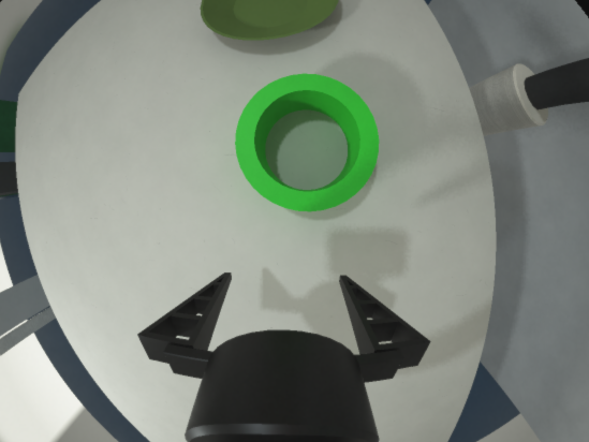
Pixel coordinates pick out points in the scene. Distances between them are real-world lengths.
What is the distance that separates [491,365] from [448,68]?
3.073 ft

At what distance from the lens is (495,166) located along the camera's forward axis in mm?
450

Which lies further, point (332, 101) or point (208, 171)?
point (208, 171)

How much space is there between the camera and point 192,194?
21.4cm

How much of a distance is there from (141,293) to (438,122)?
1.303ft

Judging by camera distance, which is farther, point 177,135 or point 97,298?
point 97,298

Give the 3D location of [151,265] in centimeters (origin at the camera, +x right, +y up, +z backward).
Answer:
(-16.7, -5.0, -22.9)

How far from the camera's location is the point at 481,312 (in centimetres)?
22.3

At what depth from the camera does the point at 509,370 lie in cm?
39.4

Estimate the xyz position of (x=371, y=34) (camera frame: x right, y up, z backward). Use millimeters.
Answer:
(83, 198, -179)

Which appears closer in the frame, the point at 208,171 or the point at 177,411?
the point at 208,171

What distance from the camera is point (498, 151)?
420 millimetres

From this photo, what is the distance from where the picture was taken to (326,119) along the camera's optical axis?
19.8 centimetres

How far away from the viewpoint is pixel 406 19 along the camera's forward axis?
17.1 cm

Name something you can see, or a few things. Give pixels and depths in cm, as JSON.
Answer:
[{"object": "plate", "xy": [267, 4], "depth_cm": 17.2}]

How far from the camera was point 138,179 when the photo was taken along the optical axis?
21.3cm

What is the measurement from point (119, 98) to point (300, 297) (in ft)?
1.06

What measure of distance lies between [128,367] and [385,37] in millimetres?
601
